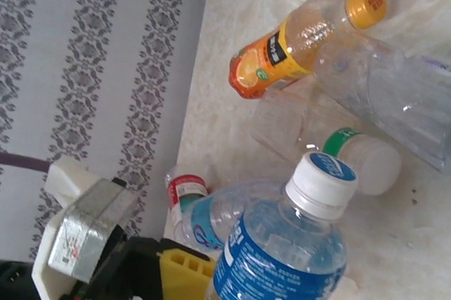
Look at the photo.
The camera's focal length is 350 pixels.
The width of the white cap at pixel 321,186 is 2.9 cm.
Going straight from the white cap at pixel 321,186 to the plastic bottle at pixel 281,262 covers 4.0 cm.
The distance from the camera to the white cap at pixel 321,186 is 16.2 cm.
